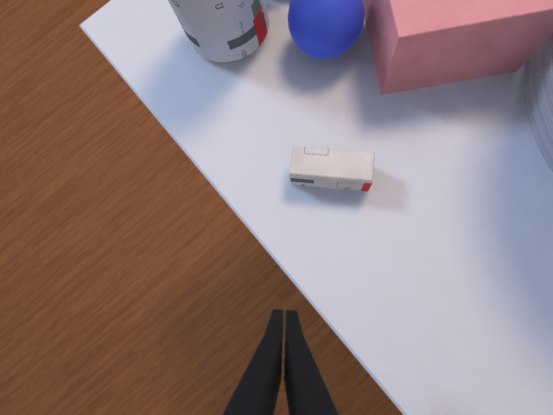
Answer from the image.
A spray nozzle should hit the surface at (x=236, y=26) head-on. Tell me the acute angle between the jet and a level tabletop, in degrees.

0

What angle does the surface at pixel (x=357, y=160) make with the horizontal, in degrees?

0

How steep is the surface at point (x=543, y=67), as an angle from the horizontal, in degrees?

86

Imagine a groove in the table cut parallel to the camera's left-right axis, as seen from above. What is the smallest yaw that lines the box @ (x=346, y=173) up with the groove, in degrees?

8

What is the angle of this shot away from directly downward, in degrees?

15

